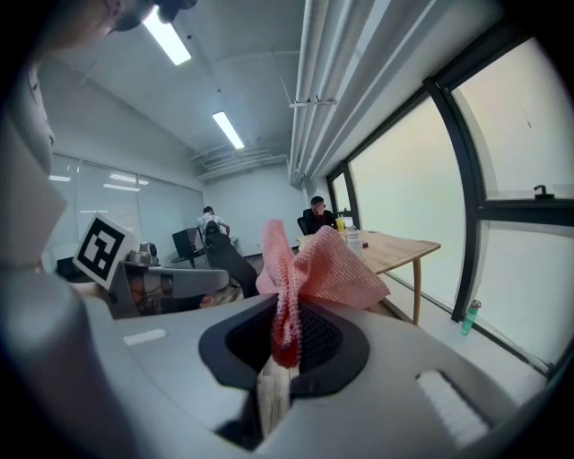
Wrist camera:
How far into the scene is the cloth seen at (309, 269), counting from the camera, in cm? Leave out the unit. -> 10.7
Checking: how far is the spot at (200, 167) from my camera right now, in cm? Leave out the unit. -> 355.1
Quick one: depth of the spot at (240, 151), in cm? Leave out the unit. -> 330.0
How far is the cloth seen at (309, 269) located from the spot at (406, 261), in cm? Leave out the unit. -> 69.4
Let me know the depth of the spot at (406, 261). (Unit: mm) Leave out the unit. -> 513
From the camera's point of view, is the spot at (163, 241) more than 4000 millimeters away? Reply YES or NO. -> NO
